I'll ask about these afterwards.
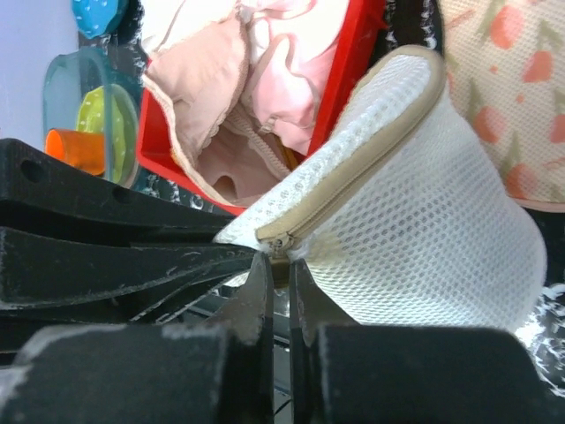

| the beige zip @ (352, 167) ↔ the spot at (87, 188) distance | 10cm |
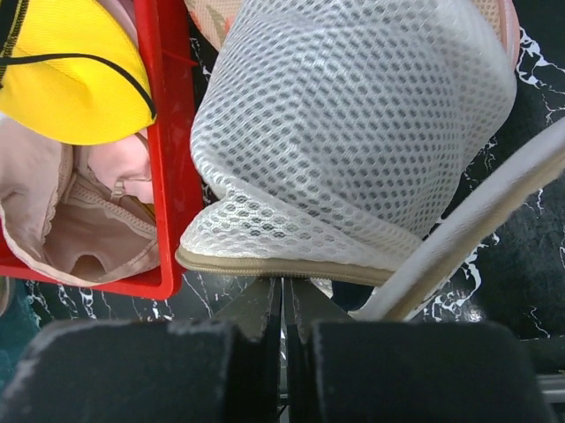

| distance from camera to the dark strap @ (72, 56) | 27cm |
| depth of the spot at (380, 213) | 13cm |
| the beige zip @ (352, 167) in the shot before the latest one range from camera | 13cm |
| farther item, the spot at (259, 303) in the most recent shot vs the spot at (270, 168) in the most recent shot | The spot at (270, 168) in the most recent shot |
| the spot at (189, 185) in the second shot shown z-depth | 34cm |
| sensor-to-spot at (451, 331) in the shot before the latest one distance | 3cm |
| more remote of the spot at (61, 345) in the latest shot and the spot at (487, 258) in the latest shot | The spot at (487, 258) in the latest shot |
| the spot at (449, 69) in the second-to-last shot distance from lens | 29cm |
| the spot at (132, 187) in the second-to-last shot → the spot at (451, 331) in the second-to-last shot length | 66cm |
